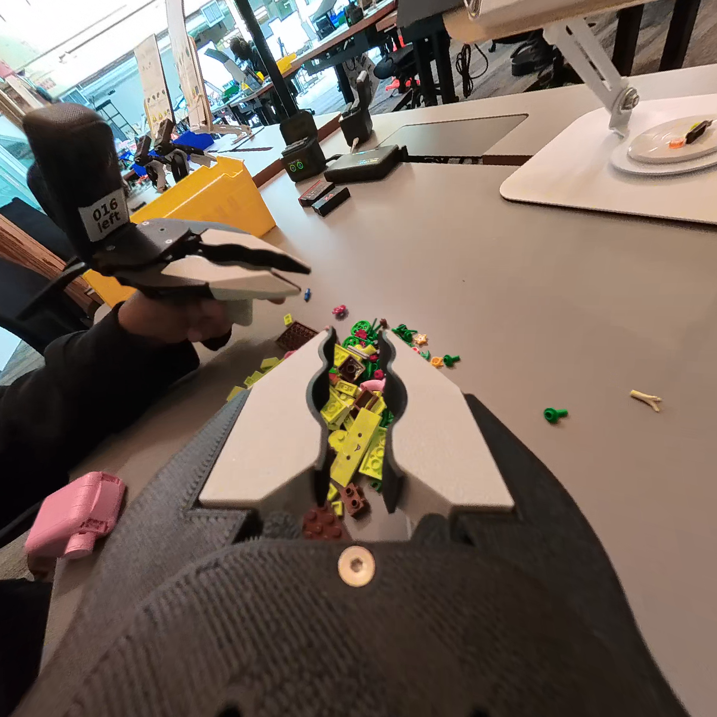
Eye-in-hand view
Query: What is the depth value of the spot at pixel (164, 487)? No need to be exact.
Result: roughly 7 cm
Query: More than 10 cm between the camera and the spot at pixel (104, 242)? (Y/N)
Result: Y
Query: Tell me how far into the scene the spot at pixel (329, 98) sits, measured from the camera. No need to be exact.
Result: roughly 491 cm
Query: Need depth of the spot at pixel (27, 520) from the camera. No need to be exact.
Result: roughly 34 cm
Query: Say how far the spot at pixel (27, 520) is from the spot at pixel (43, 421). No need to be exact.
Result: roughly 14 cm
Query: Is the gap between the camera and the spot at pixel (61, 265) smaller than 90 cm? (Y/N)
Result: N
